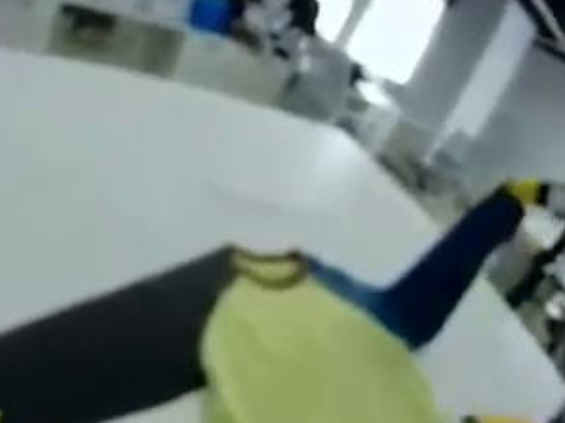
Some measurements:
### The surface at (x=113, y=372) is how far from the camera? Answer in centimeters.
The depth is 31.9 cm.

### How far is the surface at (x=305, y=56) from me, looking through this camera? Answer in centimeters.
I'd say 270.2 cm.

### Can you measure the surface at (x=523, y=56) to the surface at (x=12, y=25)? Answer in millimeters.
Straight line: 5256 mm.

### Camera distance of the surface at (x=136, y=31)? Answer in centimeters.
Close to 416.4 cm.

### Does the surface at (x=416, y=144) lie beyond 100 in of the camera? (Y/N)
Y

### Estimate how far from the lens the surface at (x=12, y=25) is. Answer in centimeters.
About 172.3 cm.

